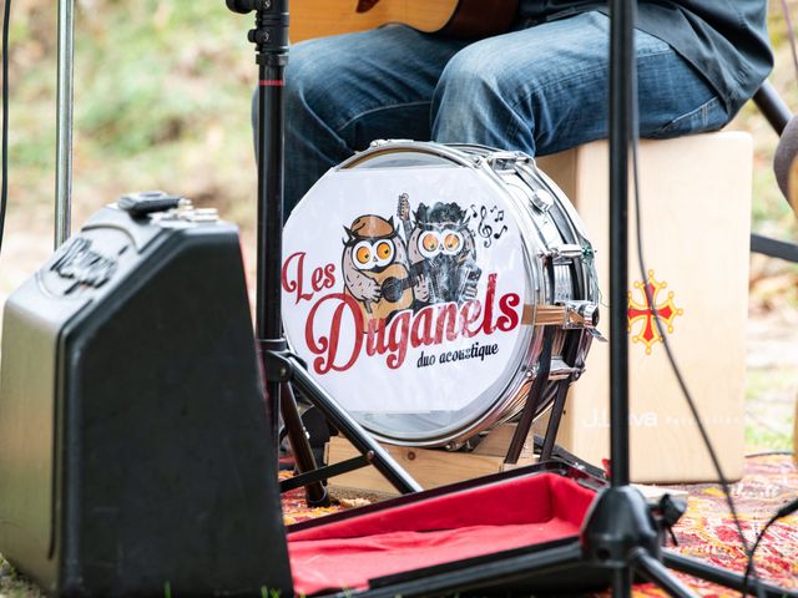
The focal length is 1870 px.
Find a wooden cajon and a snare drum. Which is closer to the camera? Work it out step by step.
Wooden cajon: at (682, 294), depth ≈ 245.9 cm
Snare drum: at (437, 288), depth ≈ 222.3 cm
Comparison: 222.3 < 245.9
Closer to the camera: snare drum
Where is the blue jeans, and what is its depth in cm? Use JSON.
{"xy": [476, 94], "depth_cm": 229.3}
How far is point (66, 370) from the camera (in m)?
1.698
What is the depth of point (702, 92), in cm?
240.0
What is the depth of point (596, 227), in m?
2.417
